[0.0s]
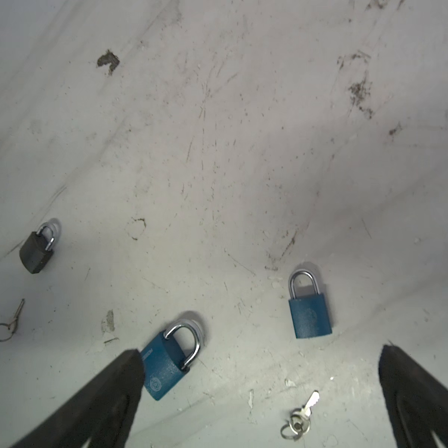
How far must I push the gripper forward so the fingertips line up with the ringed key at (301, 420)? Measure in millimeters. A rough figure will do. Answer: Close to 34 mm.
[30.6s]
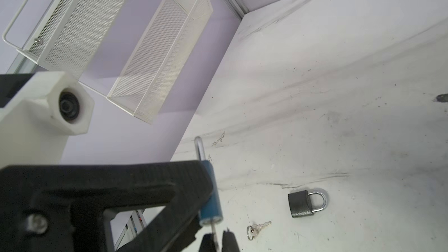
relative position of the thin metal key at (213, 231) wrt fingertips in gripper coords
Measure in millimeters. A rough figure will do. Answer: Head 0 mm left, 9 mm up and 1 mm back.
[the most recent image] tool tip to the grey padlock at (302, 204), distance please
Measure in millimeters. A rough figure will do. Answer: Around 214 mm to the grey padlock at (302, 204).
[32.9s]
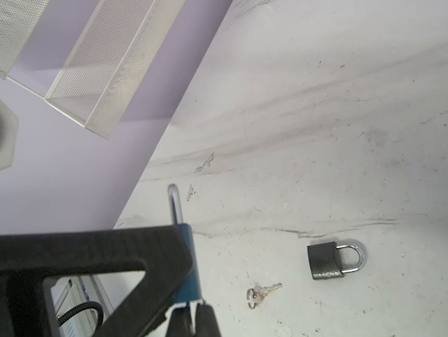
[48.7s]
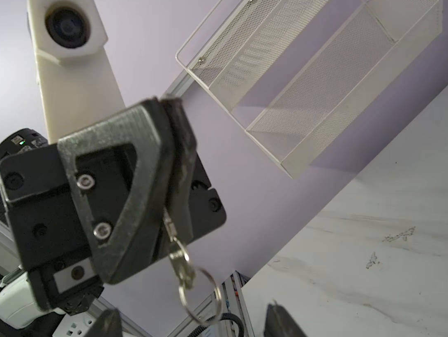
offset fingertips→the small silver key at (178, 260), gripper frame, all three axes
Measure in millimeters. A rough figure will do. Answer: It's 3 mm left, 17 mm up and 8 mm forward.
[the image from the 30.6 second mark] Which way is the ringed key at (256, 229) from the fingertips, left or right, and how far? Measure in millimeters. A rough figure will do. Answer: Just about 68 mm right.
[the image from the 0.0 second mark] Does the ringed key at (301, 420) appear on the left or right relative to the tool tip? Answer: The ringed key at (301, 420)? right.
